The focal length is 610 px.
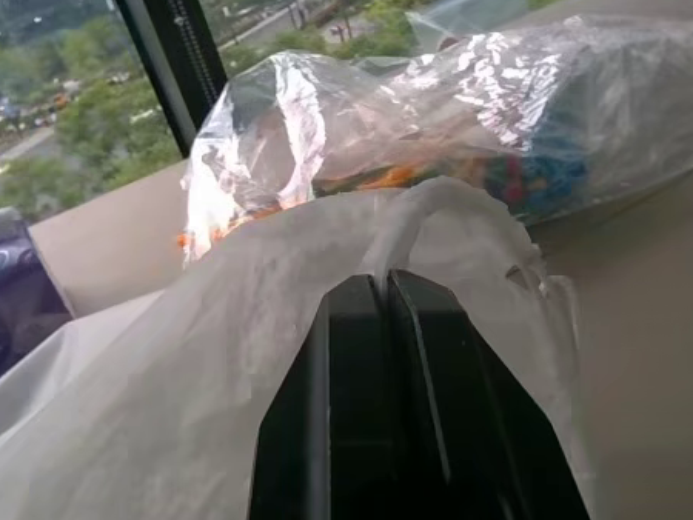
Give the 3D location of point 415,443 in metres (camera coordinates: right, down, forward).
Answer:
(0.007, 0.020, 0.066)

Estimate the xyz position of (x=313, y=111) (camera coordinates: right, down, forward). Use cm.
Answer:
(-1.8, -8.3, 33.8)

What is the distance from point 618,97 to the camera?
1.062ft

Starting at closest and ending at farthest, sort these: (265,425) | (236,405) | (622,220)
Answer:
(265,425) < (236,405) < (622,220)

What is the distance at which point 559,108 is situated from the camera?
1.027ft

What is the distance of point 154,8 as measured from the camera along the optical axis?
686mm

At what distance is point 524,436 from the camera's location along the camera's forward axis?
0.06 meters

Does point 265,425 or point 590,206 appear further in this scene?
point 590,206

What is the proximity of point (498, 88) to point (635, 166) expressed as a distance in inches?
3.52

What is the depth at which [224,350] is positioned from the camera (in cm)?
11.7

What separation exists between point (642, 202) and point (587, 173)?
28mm

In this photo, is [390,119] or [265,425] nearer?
[265,425]

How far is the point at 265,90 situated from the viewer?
1.174 ft

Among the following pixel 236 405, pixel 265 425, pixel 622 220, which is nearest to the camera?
pixel 265 425

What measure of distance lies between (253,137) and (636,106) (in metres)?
0.20

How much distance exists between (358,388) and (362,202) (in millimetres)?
74

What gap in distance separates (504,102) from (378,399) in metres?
0.29

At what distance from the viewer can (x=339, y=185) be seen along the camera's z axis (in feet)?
0.96

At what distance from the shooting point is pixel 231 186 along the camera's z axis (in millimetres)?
317

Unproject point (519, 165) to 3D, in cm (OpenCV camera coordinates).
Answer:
(8.1, -4.5, 28.7)

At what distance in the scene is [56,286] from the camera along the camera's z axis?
29.3cm

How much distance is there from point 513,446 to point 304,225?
0.08 m
